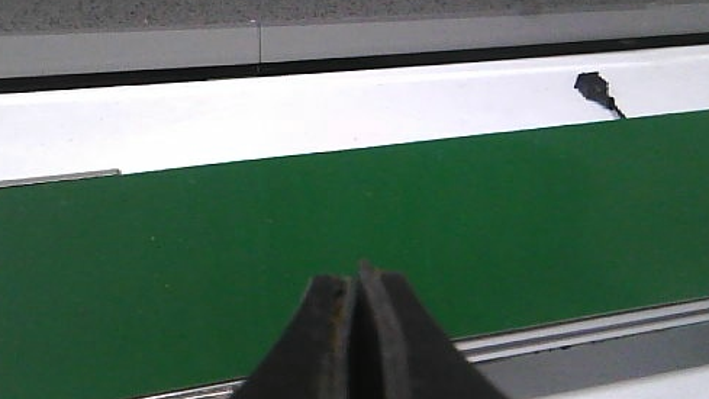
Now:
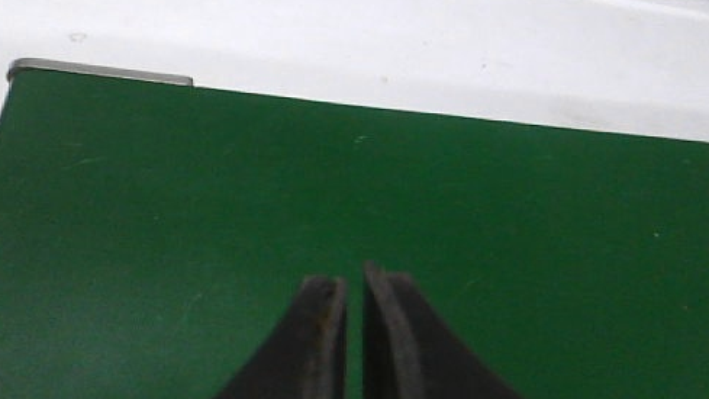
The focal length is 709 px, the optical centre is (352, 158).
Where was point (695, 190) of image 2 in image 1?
[519, 160]
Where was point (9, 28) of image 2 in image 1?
out of view
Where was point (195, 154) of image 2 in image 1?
[134, 216]
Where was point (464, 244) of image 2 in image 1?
[356, 229]
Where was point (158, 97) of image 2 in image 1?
[98, 187]
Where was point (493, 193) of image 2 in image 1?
[370, 193]
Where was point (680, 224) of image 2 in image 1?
[514, 183]
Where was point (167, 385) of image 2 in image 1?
[143, 368]
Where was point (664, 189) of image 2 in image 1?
[496, 164]
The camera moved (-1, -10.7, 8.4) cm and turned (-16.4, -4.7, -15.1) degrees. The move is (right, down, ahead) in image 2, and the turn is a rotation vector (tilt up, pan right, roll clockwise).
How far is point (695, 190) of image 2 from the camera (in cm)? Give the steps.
In image 1: (519, 160)
Lens distortion: small
With the camera's turn undone = (519, 160) rotated by (16.4, 4.7, 15.1) degrees = (609, 7)
Shift in y = 7 - 190 = -183 px
Pixels from centre = 7 - 158 = -151 px
Depth = (focal length × move down - pixels from centre × move ahead) / shift = (709 × (-10.7) - (-151) × 8.4) / (-183) = (-7586.3 - (-1268.4)) / (-183) = -6317.9 / (-183) = 34.5 cm
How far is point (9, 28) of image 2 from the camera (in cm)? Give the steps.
In image 1: out of view, so can't triangulate
Estimated depth ≈ 40.2 cm
